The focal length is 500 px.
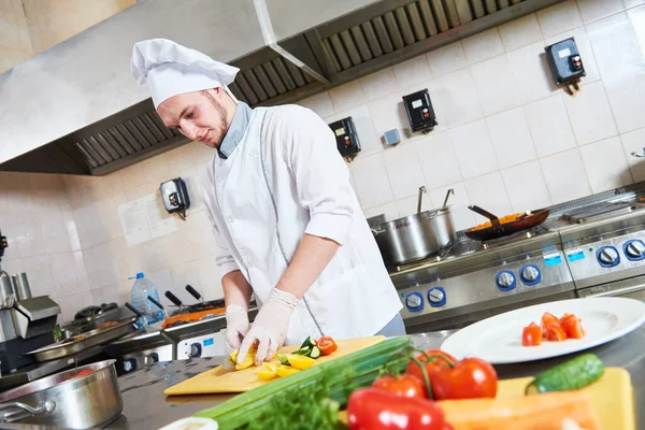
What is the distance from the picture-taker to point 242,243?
1.53m

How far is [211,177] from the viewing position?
164 centimetres

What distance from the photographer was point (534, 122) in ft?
8.13

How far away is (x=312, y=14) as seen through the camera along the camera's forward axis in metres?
2.16

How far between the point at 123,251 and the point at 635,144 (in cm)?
309

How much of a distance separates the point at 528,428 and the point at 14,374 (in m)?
2.50

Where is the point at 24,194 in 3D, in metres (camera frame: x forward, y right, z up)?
(3.39, -2.01, 0.14)

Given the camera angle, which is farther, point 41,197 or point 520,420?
point 41,197

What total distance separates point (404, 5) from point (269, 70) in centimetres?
80

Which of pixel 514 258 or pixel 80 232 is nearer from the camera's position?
pixel 514 258

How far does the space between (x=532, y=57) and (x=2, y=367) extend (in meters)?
3.01

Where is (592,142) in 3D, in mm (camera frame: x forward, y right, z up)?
(2400, 1290, 346)

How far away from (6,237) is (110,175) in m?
0.73

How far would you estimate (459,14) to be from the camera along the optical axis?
2441 millimetres

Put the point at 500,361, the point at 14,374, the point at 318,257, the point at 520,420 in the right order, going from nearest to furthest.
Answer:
1. the point at 520,420
2. the point at 500,361
3. the point at 318,257
4. the point at 14,374

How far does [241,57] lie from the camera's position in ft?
7.48

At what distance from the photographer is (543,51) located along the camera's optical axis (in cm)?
244

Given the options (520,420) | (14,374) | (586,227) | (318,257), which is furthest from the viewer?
(14,374)

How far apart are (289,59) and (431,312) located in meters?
1.34

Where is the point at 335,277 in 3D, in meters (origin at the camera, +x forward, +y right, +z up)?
(1.46, 0.04, -0.18)

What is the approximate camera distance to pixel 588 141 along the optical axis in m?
2.40

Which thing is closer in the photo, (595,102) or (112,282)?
(595,102)

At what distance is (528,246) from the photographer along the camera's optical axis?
189 centimetres
